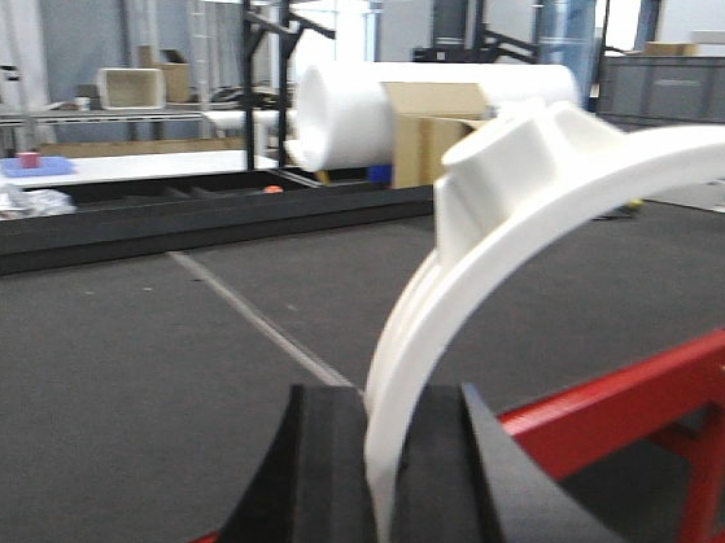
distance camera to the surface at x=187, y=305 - 43.4 inches
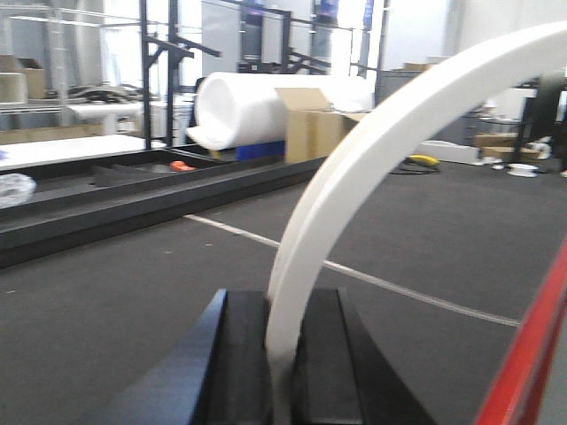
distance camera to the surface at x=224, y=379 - 3.5 inches
